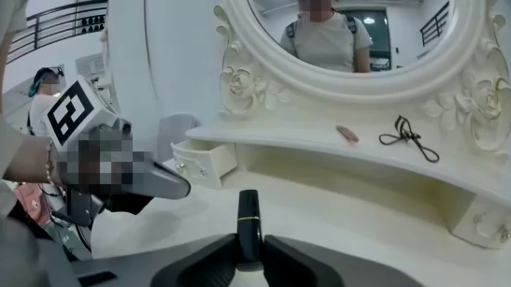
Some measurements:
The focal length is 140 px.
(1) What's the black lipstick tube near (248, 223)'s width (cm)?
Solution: about 2.0 centimeters
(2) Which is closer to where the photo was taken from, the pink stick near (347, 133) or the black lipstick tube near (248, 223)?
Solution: the black lipstick tube
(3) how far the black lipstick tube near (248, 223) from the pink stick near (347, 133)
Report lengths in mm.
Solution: about 179 millimeters
